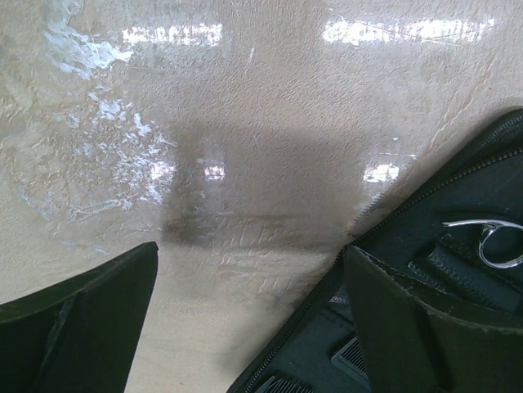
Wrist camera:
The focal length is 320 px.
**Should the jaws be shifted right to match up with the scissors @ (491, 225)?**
Yes.

